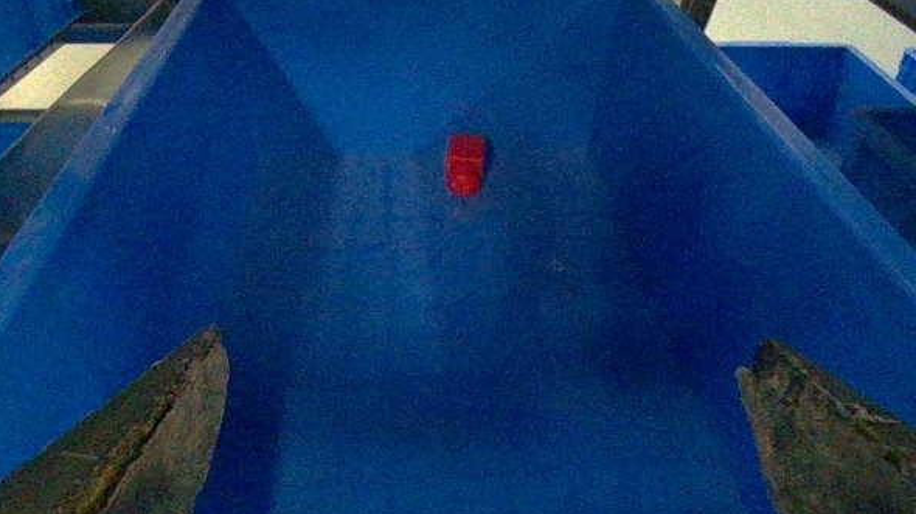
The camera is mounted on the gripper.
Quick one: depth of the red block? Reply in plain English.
Roughly 539 millimetres from the viewpoint.

